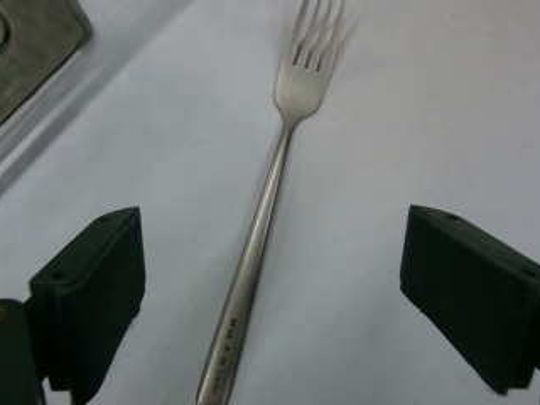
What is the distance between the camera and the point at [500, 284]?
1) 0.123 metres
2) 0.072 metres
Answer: 2) 0.072 metres
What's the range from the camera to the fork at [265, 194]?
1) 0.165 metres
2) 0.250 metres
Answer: 1) 0.165 metres
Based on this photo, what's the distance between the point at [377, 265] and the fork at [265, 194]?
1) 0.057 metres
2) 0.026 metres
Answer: 1) 0.057 metres
